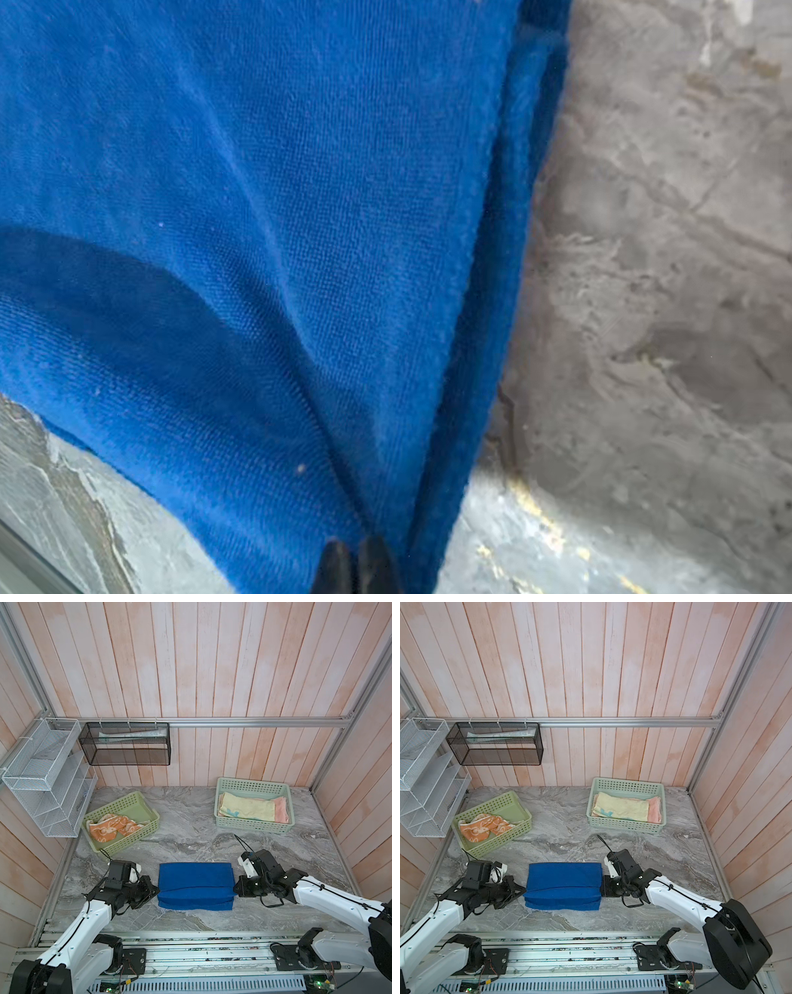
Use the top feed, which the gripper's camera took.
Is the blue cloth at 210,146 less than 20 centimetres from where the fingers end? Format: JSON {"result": true}
